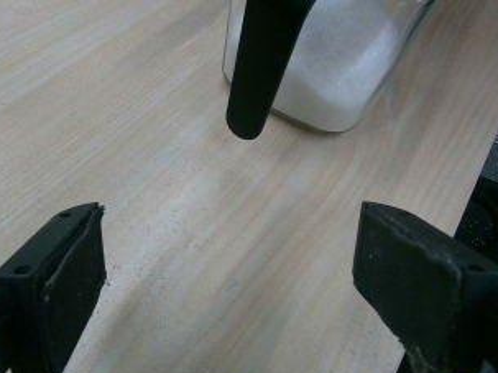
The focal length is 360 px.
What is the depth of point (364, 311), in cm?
12.6
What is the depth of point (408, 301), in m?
0.077
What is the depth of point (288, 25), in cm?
10.3
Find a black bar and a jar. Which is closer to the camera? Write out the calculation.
Black bar: pixel (260, 66), depth ≈ 11.5 cm
Jar: pixel (339, 58), depth ≈ 14.0 cm
Comparison: 11.5 < 14.0
Closer to the camera: black bar
